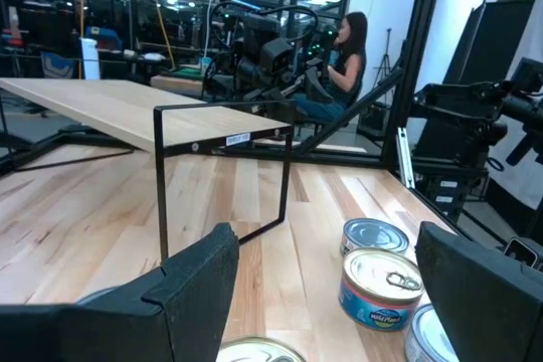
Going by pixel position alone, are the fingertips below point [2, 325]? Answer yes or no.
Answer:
no
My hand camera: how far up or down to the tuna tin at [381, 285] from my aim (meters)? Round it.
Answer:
down by 0.12
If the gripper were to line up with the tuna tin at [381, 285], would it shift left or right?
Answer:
right
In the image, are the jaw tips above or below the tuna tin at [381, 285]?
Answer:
above
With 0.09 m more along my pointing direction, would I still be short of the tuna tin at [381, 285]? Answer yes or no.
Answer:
yes
